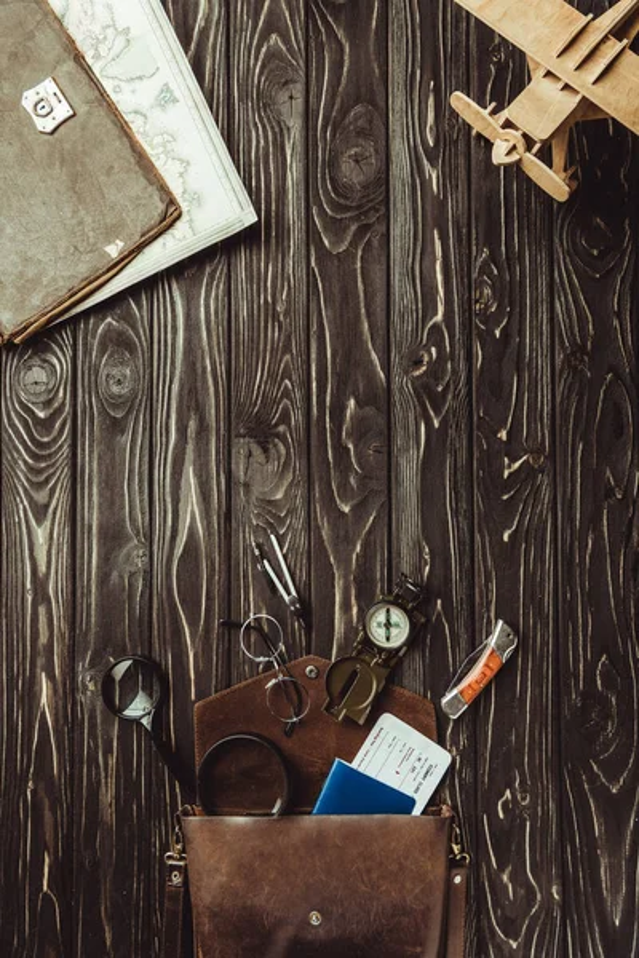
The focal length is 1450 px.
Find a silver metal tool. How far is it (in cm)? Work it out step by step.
Pixel: (275, 580)
Opposite edges: (254, 540), (305, 626)
Size in pixels = √((305 - 254)² + (626 - 540)²) = 100 px
Actual size ≈ 9.7 cm
Distance = focal length × actual size / size in pixels = 1450 × 9.7 / 100 = 140.6 cm
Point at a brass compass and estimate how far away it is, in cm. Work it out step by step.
Pixel: (374, 652)
Opposite edges: (336, 719), (416, 583)
Size in pixels = √((416 - 336)² + (719 - 583)²) = 158 px
Actual size ≈ 15.1 cm
Distance = focal length × actual size / size in pixels = 1450 × 15.1 / 158 = 138.6 cm
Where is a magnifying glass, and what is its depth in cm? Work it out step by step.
Pixel: (144, 706)
Opposite edges: (119, 660), (190, 799)
Size in pixels = √((190 - 119)² + (799 - 660)²) = 156 px
Actual size ≈ 15.2 cm
Distance = focal length × actual size / size in pixels = 1450 × 15.2 / 156 = 141.3 cm
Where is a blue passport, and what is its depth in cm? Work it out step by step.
Pixel: (360, 794)
Opposite edges: (323, 787), (414, 803)
Size in pixels = √((414 - 323)² + (803 - 787)²) = 92 px
Actual size ≈ 8.8 cm
Distance = focal length × actual size / size in pixels = 1450 × 8.8 / 92 = 138.7 cm
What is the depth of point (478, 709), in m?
1.40
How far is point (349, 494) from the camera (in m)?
1.41
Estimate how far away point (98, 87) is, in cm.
140.6
